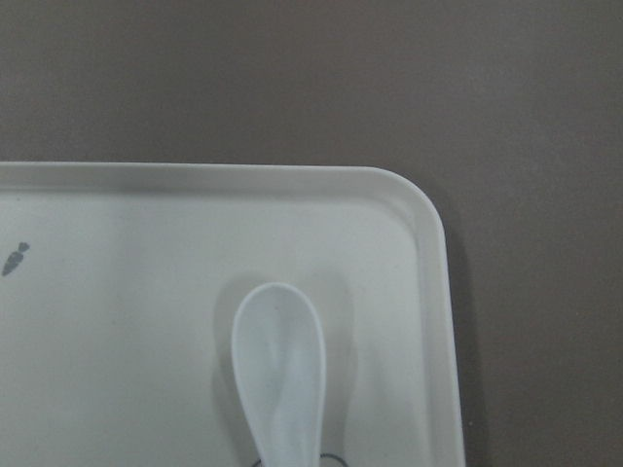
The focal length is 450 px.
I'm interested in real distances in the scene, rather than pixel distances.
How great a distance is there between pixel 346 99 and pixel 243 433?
0.168 metres

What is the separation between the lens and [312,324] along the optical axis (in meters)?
0.188

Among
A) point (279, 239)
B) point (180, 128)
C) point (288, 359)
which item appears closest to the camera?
point (288, 359)

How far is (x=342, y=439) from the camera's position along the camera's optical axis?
0.573ft

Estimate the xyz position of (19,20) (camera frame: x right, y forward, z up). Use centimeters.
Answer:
(-17.5, 26.9, 12.9)

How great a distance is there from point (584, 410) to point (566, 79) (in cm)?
16.8

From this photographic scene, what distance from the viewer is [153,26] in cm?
26.4

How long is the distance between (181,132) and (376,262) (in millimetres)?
121

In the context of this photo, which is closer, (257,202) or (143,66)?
(257,202)

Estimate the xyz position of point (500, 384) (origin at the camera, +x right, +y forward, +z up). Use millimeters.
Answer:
(76, 183, -60)

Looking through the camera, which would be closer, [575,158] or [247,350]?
[247,350]

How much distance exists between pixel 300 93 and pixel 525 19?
138 millimetres

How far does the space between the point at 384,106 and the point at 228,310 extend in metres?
0.132

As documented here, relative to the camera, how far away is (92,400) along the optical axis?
0.183m

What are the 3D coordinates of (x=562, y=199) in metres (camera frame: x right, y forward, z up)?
(0.118, 0.214, 0.017)

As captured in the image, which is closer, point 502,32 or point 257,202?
point 257,202

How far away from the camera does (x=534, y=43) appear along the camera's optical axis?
0.252 meters

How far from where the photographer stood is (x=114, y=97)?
0.245 meters

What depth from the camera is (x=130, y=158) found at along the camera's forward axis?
0.229 m

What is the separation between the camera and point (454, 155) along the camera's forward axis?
225 mm

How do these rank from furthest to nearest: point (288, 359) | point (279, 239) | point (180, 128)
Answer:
point (180, 128)
point (279, 239)
point (288, 359)

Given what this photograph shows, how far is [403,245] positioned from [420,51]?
11.8cm

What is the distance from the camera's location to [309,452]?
171 millimetres
